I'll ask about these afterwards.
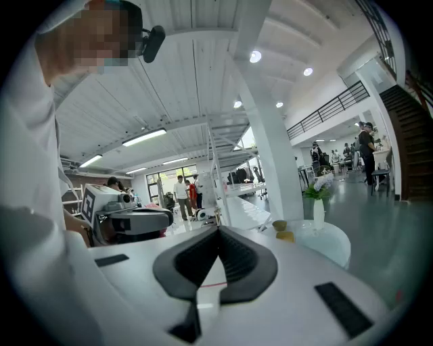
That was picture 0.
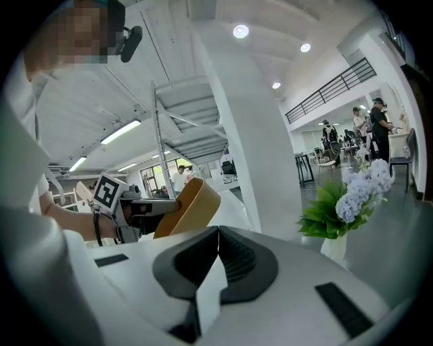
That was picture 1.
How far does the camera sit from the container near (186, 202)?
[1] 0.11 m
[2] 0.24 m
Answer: 2
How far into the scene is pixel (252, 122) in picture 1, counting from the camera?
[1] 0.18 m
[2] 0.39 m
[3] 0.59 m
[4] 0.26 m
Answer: 2
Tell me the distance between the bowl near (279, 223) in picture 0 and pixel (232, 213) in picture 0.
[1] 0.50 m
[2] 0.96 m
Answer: 2
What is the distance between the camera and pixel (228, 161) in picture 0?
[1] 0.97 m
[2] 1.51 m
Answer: 2
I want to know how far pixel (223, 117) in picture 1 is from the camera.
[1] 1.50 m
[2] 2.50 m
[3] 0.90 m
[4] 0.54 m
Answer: 4
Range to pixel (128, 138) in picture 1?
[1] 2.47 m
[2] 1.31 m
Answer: 1
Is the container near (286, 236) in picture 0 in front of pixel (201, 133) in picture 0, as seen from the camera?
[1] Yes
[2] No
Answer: 1
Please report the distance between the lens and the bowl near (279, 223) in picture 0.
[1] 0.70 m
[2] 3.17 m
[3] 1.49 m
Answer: 1
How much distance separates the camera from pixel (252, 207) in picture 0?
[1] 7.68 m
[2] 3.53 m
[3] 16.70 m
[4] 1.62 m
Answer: 4
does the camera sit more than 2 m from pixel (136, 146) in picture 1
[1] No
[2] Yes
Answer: 2
